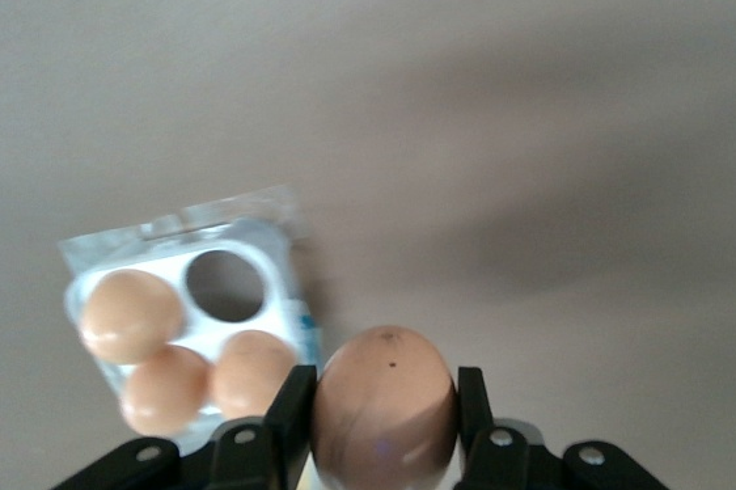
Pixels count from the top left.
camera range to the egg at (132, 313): 9.2 in.
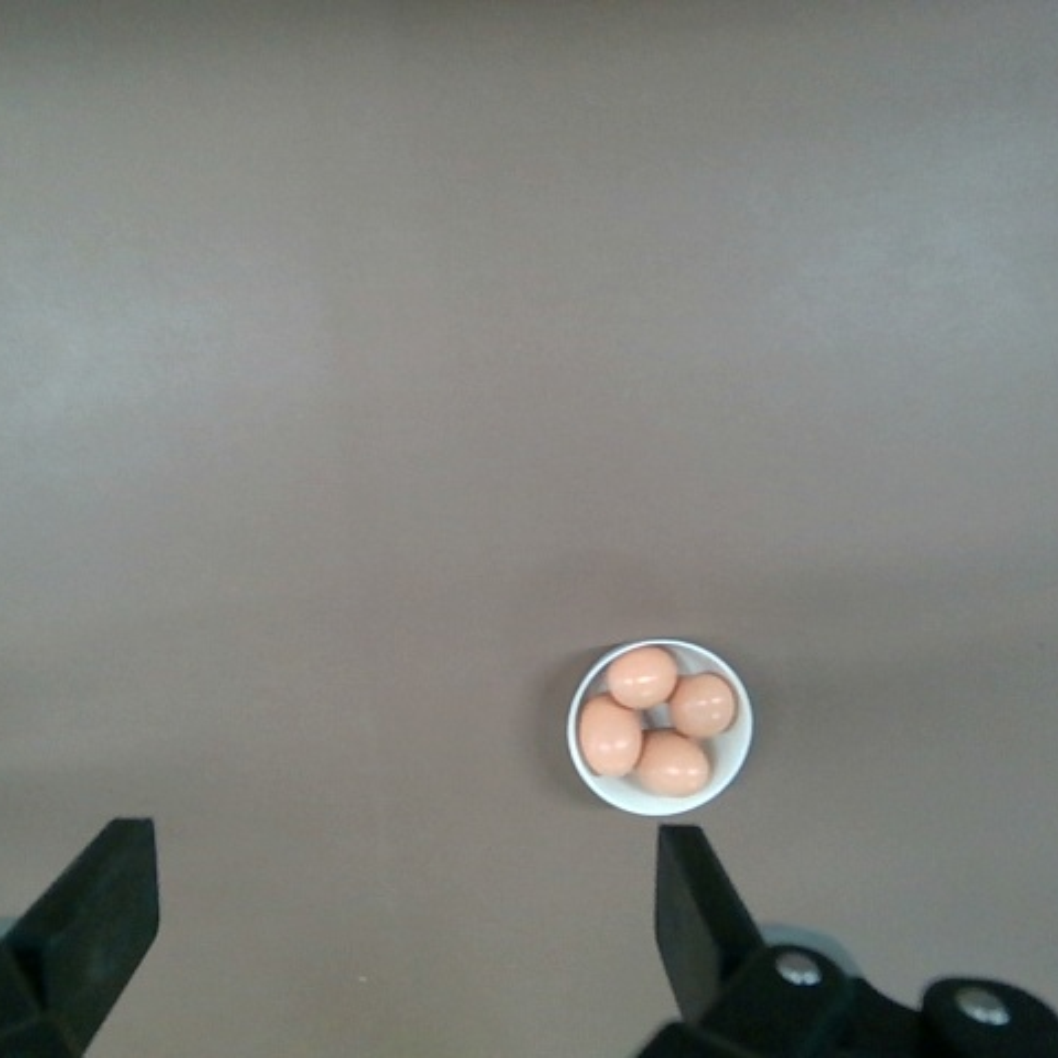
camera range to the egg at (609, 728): 21.7 in.
